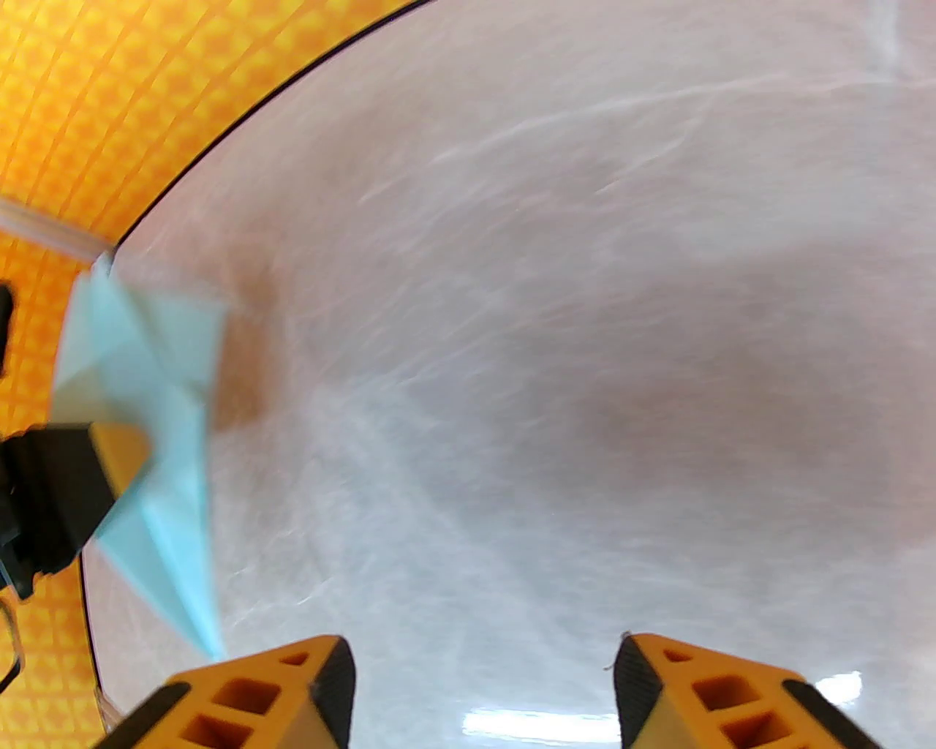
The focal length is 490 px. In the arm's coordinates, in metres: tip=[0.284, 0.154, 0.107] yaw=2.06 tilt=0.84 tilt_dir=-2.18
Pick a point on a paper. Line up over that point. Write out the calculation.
Paper: pixel (137, 355)
Spot straight below the gripper: (603, 580)
Error right in the image ≈ -0.189 m
Error up in the image ≈ 0.098 m
Image right, in the arm's axes = (cos(yaw), sin(yaw)) = (cos(2.06), sin(2.06)) = (-0.470, 0.883)
Image up, in the arm's axes = (-sin(yaw), cos(yaw)) = (-0.883, -0.470)
Move = error right · image right + error up · image up = -0.189 · (-0.470, 0.883) + 0.098 · (-0.883, -0.470) = (0.002, -0.213) m
Target = tip + move = (0.284, 0.154) + (0.002, -0.213) = (0.286, -0.059) m
Distance to move = √(0.002² + (-0.213)²) = 0.213 m
Lined up already (within 0.02 m)? 0.213 ≥ 0.02, so no
